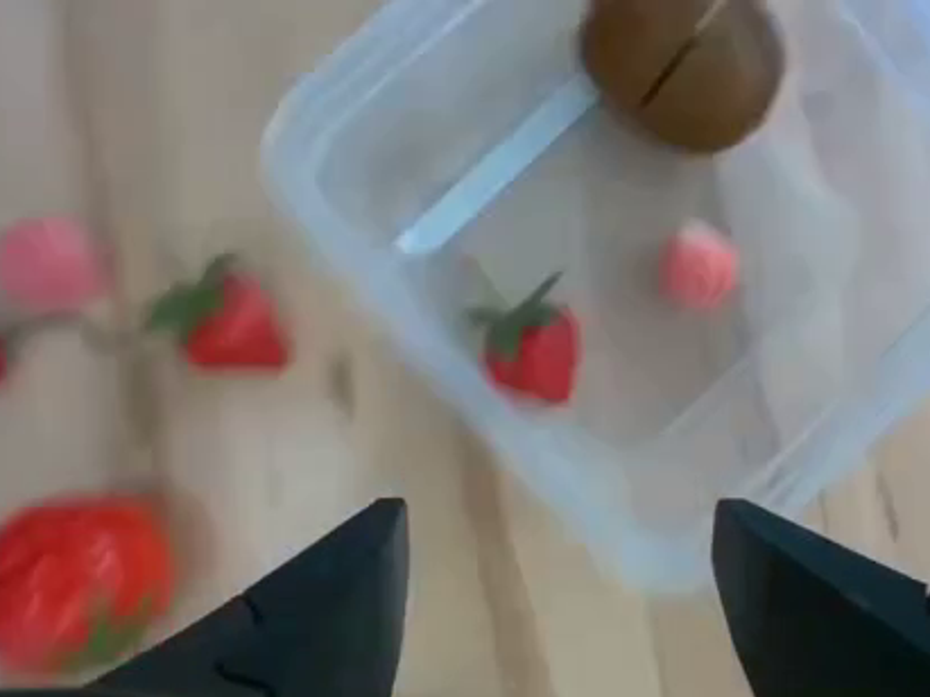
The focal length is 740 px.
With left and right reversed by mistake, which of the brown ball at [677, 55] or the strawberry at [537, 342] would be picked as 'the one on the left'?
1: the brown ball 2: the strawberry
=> 1
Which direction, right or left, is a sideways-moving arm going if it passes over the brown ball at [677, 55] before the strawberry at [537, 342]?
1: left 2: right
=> 1
